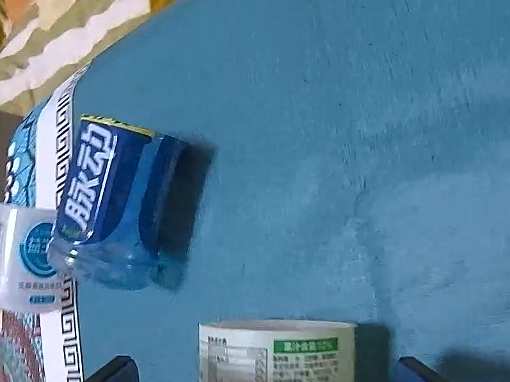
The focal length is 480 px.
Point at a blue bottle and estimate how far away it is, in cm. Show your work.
Location: (121, 167)
Edges: (98, 282), (132, 126)
Size in pixels = sqrt((132 - 98)^2 + (282 - 126)^2) = 160 px
Physical size ≈ 8.1 cm
Depth = focal length * physical size / size in pixels = 480 * 8.1 / 160 = 24.3 cm
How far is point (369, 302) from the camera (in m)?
0.201
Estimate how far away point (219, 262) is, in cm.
25.2
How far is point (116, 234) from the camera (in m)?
0.234
